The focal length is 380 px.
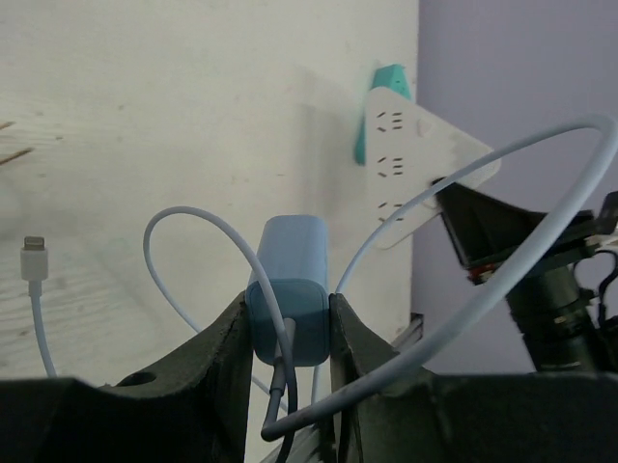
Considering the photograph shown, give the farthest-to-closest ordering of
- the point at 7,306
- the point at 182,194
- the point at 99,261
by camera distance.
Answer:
1. the point at 182,194
2. the point at 99,261
3. the point at 7,306

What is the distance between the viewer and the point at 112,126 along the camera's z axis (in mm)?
220

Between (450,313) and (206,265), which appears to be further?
(450,313)

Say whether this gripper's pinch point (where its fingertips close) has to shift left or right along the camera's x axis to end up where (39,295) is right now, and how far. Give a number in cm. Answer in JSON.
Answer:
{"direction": "left", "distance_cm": 13.5}

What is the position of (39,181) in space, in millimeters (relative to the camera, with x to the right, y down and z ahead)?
(-141, -27, 190)

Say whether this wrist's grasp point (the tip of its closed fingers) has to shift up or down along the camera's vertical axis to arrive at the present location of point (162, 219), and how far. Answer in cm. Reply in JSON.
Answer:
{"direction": "up", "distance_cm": 3.5}

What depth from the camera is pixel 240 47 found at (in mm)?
302

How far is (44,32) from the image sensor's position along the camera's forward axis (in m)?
0.188

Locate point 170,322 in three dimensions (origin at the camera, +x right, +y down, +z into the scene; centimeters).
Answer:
(-10.2, 6.2, 26.3)

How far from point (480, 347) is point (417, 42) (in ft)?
1.882

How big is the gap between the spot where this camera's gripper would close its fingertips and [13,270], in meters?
0.145

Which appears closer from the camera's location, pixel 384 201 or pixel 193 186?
pixel 193 186

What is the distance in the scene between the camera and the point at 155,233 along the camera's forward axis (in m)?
0.248

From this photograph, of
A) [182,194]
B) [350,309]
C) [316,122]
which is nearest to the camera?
[350,309]

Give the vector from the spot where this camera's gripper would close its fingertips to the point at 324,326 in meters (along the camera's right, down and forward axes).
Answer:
(0.011, 0.007, -0.021)

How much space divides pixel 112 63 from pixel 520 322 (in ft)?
1.169

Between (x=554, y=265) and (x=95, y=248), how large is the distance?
0.319 meters

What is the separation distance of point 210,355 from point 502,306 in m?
0.714

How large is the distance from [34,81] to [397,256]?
0.549 meters

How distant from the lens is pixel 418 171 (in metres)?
0.336

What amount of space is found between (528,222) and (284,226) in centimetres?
23.3

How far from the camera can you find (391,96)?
0.345 meters

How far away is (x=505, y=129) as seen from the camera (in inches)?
25.70

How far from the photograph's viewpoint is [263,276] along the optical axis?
0.397ft

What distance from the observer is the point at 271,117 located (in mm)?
340

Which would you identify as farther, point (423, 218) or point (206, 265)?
point (423, 218)

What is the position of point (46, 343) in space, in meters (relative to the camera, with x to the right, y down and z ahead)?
(-0.142, 0.058, 0.197)
